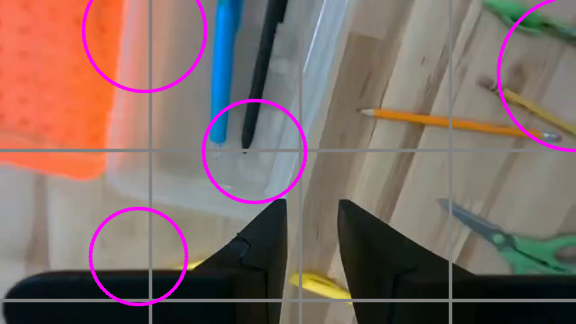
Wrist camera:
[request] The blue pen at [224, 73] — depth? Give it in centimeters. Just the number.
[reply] 21.2
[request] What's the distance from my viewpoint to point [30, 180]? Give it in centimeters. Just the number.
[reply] 24.6
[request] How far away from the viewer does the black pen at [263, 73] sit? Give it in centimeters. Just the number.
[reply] 22.3
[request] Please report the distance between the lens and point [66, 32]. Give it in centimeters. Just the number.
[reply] 20.9
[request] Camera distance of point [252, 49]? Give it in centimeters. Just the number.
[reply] 22.3
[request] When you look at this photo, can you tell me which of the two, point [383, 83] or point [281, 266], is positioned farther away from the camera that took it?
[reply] point [383, 83]
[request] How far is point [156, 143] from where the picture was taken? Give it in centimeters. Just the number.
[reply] 24.0
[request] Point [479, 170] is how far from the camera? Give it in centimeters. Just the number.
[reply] 27.2
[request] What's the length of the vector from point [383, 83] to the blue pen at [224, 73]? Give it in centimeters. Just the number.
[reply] 12.9
